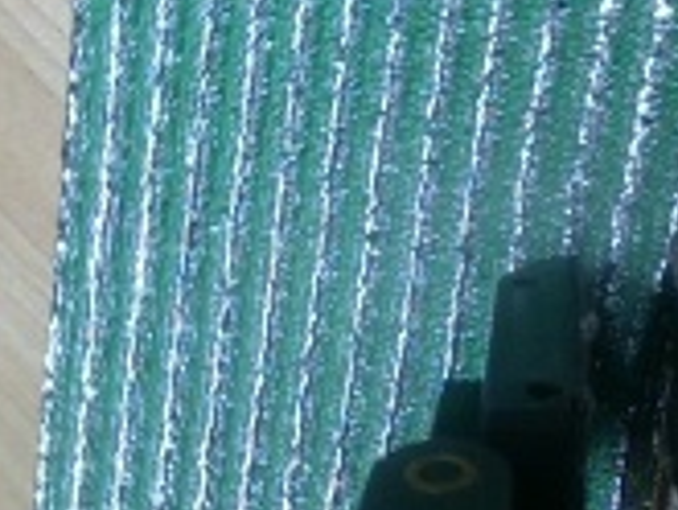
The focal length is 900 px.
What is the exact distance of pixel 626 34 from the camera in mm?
90

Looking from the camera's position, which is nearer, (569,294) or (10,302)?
(569,294)

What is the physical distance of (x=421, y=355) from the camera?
0.11 m

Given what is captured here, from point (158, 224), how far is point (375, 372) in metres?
0.04

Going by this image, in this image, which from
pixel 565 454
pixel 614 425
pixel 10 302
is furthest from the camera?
pixel 10 302

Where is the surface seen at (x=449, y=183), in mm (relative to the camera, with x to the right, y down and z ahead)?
(13, -8, 103)

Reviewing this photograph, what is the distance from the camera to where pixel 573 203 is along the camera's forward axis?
96 mm

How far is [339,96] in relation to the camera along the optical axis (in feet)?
0.35

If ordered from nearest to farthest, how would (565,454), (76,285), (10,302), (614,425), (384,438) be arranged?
(565,454) < (614,425) < (384,438) < (76,285) < (10,302)

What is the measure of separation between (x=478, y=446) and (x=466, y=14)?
49 mm

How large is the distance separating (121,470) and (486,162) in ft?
0.26

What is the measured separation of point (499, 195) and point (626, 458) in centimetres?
3.3

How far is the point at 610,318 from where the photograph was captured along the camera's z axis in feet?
0.31

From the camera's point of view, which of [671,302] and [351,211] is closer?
[671,302]

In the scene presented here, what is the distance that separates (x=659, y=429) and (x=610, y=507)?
0.036 ft

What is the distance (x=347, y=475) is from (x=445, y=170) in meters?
0.04

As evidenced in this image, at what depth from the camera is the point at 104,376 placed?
0.470 feet

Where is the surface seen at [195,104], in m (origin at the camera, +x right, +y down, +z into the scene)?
(-0.017, -0.019, 0.121)

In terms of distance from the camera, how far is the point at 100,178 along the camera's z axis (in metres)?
0.13

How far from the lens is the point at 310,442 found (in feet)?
0.41

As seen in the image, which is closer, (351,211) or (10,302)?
(351,211)

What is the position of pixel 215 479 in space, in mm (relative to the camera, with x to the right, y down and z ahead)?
(-17, 32, 134)

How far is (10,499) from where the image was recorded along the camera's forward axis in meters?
0.17
